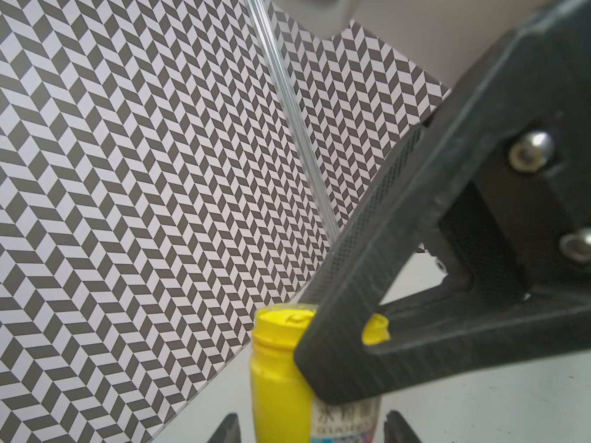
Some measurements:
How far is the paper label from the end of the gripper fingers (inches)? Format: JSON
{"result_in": 1.0}
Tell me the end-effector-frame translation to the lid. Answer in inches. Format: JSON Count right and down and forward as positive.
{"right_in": -0.2, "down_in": -1.5, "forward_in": -0.1}
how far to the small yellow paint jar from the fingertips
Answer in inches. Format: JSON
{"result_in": 0.9}
